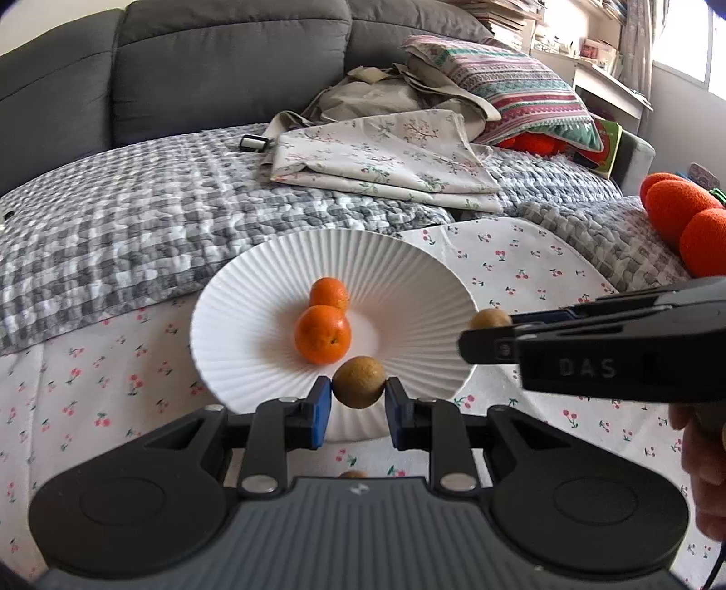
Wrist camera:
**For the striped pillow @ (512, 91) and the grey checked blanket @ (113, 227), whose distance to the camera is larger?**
the striped pillow

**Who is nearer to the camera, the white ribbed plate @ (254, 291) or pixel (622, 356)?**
pixel (622, 356)

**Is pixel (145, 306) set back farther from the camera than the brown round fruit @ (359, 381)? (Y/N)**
Y

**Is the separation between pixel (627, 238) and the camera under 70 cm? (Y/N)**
Y

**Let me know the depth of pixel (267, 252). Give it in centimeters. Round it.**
30 cm

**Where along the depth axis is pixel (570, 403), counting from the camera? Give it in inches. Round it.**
9 in

